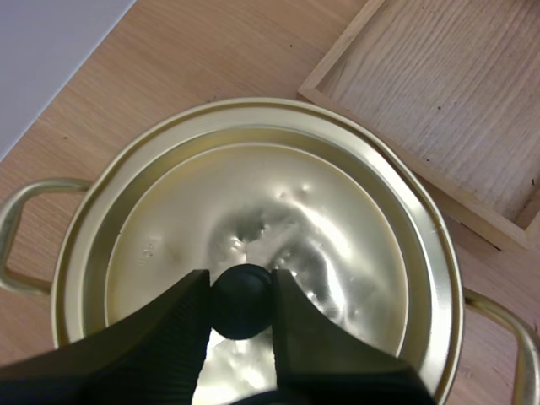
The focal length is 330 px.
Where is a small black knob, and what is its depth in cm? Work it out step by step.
Pixel: (240, 302)
Edges: (241, 264), (241, 339)
Size in the image = 339 − 264 = 75 px
Physical size ≈ 2.7 cm
Distance = focal length × physical size / size in the image = 330 × 2.7 / 75 = 11.9 cm
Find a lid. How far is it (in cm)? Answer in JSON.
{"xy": [253, 203], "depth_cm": 14.5}
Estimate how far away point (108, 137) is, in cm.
23.0
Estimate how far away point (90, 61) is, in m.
0.239
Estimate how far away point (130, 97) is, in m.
0.234
